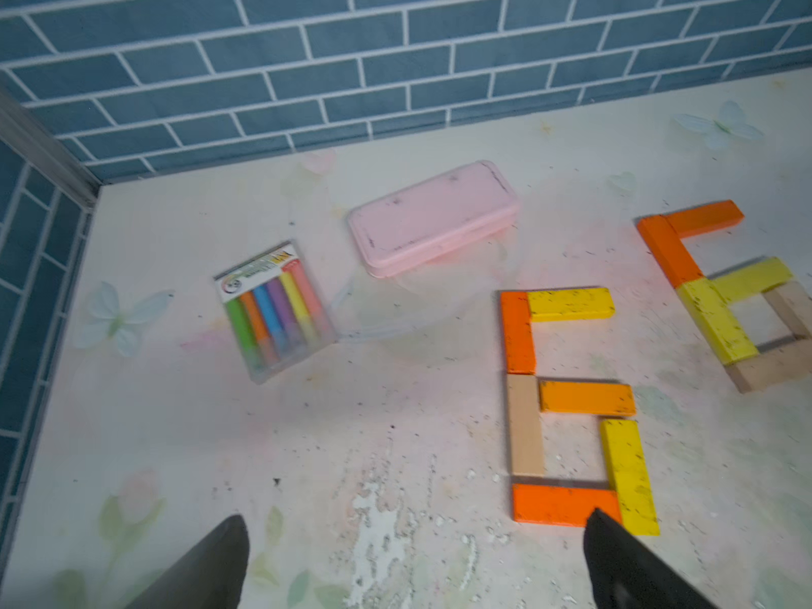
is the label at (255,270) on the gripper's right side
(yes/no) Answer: no
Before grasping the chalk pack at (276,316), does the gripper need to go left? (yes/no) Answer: yes
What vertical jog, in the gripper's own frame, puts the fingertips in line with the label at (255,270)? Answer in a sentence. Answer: The gripper should go 42 mm down.
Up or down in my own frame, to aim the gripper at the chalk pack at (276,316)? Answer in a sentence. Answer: Move the gripper down.
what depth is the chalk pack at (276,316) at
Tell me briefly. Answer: Maybe 380 mm.
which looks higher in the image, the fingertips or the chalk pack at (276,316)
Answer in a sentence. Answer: The chalk pack at (276,316) is higher in the image.
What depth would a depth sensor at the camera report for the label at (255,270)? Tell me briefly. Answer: Roughly 407 mm from the viewpoint.
